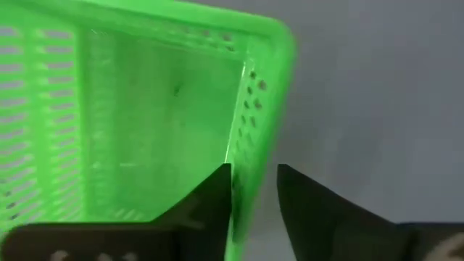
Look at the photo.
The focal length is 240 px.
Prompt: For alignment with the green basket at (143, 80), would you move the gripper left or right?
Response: left

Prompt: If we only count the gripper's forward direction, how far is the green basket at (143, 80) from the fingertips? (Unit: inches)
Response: 1.3 inches

